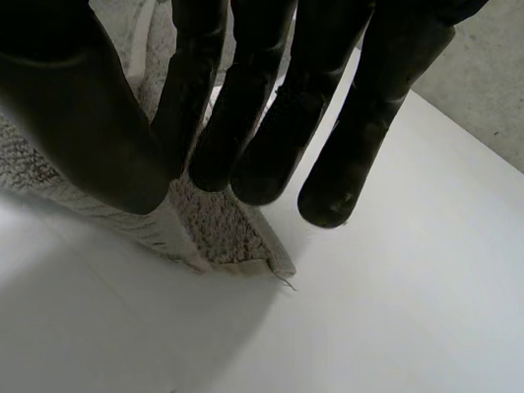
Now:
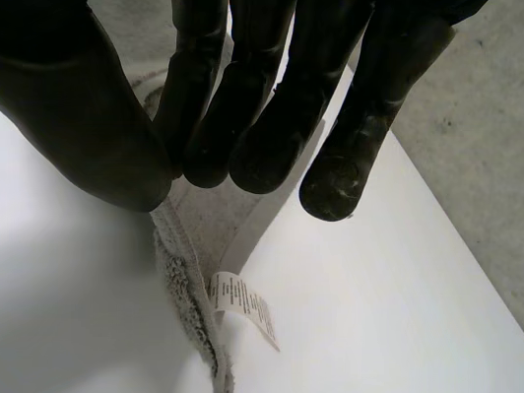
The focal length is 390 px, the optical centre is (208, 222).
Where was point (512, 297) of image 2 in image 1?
out of view
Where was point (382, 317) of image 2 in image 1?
[448, 262]
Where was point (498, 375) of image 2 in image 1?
out of view
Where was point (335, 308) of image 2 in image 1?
[382, 274]
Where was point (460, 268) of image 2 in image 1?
[492, 170]
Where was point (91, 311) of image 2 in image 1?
out of view
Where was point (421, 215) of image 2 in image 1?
[422, 121]
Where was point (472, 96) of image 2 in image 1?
out of view
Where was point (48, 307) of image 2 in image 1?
out of view
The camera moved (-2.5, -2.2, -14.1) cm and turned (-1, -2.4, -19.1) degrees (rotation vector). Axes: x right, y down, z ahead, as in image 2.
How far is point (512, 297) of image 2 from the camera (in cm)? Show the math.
In image 1: out of view, so can't triangulate
Depth: about 60.8 cm
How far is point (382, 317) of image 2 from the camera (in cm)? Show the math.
In image 1: (448, 262)
Lens distortion: small
Without the rotation = (448, 262) rotated by (1, 2.4, 19.1) degrees = (444, 337)
Disparity in x = 444 - 382 = 62 px
Pixels from centre = 444 - 208 = 236 px
Depth = (focal length * move right - pixels from centre * move ahead) / disparity = (390 * (-2.5) - 236 * (-14.1)) / 62 = (-975 - (-3327.6)) / 62 = 2352.6 / 62 = 37.9 cm
